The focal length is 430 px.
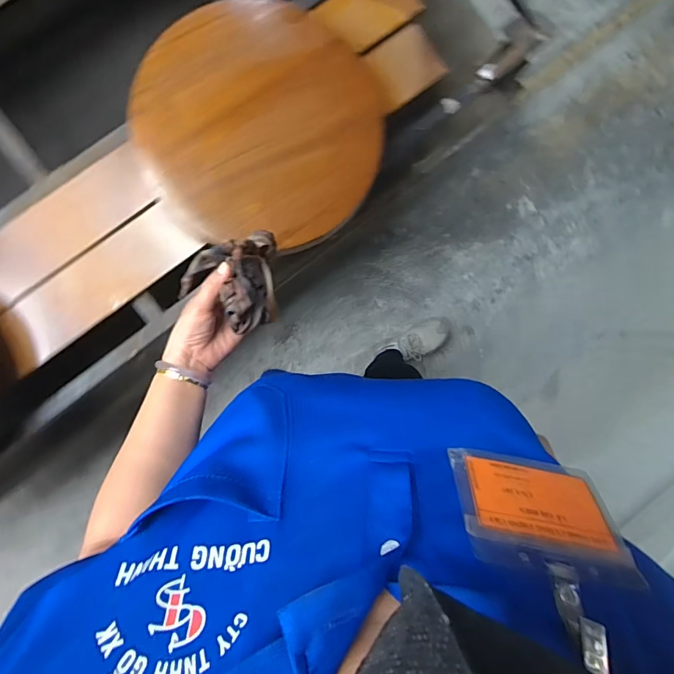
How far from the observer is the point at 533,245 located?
59.67 inches

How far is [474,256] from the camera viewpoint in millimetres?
1501

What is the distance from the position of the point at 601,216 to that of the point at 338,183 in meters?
1.248

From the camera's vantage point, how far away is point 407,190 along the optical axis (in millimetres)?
1434

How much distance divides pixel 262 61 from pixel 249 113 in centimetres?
8.5

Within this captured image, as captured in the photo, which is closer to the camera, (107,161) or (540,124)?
(107,161)

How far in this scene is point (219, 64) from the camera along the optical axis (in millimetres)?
722

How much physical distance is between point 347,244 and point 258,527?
1297 millimetres

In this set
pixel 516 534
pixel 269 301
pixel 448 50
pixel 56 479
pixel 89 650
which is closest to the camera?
pixel 89 650

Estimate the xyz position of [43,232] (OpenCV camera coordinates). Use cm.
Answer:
(-55.6, -19.8, 82.3)

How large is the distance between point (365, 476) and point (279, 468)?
56mm

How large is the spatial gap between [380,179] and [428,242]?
27.6 centimetres

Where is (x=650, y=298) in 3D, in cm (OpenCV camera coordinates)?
(109.7, -13.4, 151.8)

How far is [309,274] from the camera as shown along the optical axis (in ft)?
4.865

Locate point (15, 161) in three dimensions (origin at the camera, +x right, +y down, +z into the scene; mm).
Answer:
(-589, -322, 797)

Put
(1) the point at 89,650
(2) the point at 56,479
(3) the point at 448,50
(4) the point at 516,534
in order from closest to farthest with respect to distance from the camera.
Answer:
(1) the point at 89,650 < (4) the point at 516,534 < (3) the point at 448,50 < (2) the point at 56,479

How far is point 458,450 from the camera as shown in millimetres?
301

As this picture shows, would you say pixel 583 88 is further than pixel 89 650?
Yes

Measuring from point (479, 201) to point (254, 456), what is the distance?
1.474 meters

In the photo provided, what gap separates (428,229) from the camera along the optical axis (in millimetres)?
1504

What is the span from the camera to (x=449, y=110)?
870mm

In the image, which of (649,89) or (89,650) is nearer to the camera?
(89,650)

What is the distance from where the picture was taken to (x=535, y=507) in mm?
269
